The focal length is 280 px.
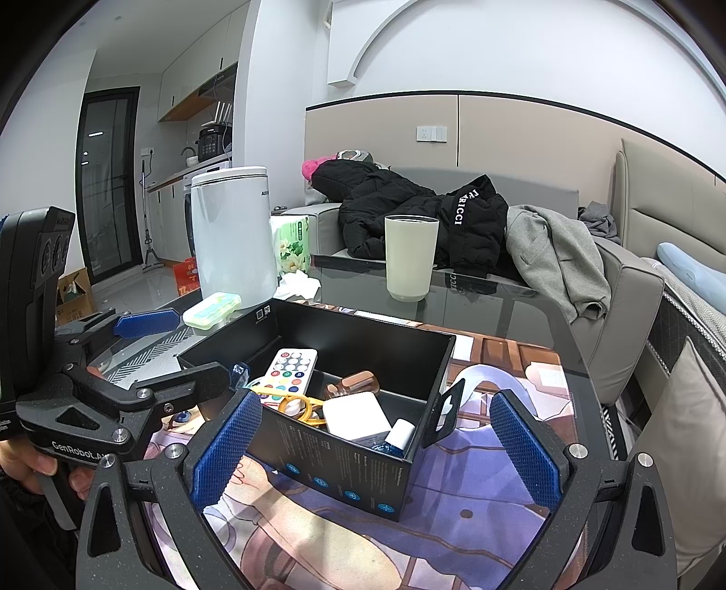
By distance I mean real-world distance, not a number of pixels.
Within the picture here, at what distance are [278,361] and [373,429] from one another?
0.12m

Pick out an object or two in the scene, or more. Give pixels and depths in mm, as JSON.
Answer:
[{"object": "box", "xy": [345, 472], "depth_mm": 129}]

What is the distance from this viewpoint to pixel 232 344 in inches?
8.52

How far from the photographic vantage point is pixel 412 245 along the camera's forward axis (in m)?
0.40

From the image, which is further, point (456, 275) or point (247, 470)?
point (456, 275)

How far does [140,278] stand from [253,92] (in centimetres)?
211.9

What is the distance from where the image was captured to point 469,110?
1126 mm

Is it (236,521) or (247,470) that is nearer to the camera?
(236,521)

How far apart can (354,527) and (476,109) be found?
1.65 metres

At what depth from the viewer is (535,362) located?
0.955ft

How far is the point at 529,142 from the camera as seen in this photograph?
1.06 meters

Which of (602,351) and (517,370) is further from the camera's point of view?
(602,351)

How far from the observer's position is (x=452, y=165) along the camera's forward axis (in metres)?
1.31

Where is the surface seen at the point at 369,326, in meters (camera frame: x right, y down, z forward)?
(-0.005, 0.010, 0.228)

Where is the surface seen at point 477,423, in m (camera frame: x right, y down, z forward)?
(0.086, 0.093, 0.215)

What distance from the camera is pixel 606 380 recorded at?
66.5 cm

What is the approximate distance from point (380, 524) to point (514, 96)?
167.7 cm

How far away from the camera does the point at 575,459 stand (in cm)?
5.5
